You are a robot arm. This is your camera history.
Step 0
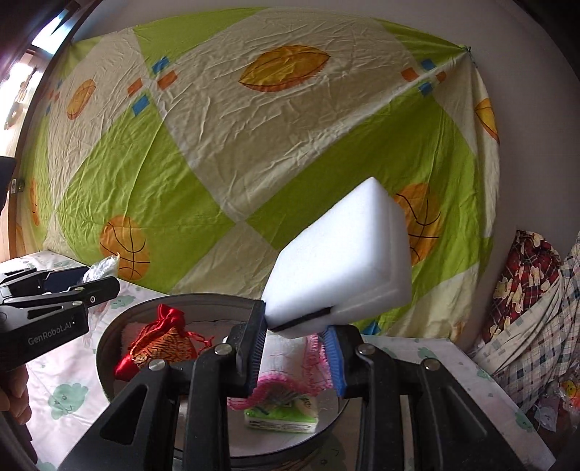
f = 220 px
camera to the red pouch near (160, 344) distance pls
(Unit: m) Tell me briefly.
That's 0.169 m.

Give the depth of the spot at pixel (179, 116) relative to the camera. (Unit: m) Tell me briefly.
The depth is 0.304 m.

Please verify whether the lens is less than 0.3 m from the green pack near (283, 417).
yes

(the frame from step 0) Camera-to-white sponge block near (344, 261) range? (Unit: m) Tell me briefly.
0.084 m or so.

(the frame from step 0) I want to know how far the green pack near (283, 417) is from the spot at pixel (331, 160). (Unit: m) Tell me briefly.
About 0.348 m.

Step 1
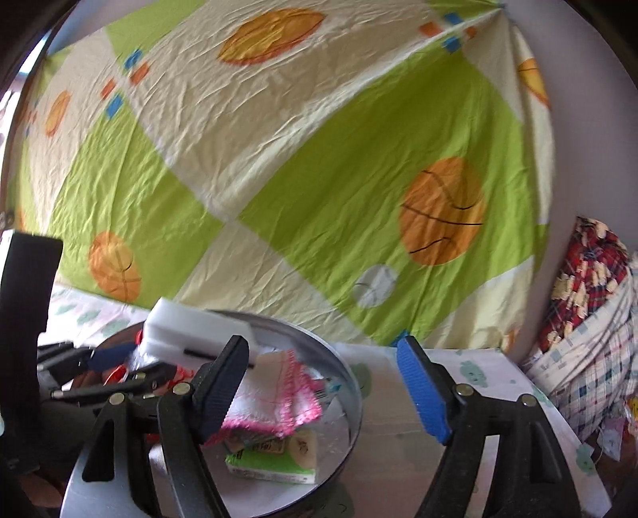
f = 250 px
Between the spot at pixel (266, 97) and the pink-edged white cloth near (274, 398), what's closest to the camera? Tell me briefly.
The pink-edged white cloth near (274, 398), I think.

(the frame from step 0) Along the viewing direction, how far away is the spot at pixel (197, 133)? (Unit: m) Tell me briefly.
The depth is 0.312 m.

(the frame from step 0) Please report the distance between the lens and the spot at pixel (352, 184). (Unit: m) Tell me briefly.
Looks like 0.358 m.

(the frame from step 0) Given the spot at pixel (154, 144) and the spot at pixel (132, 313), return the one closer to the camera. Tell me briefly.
The closer one is the spot at pixel (132, 313).

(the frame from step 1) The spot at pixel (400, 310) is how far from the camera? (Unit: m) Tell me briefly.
0.356 m or so.

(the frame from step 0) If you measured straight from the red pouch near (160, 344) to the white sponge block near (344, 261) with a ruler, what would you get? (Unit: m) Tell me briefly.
Approximately 0.188 m.

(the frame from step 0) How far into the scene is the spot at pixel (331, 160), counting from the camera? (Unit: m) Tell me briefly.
Looks like 0.333 m.

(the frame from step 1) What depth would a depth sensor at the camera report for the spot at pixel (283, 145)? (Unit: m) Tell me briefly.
Approximately 0.269 m.

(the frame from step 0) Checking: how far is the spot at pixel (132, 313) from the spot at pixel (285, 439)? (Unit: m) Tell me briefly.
Just about 0.224 m.

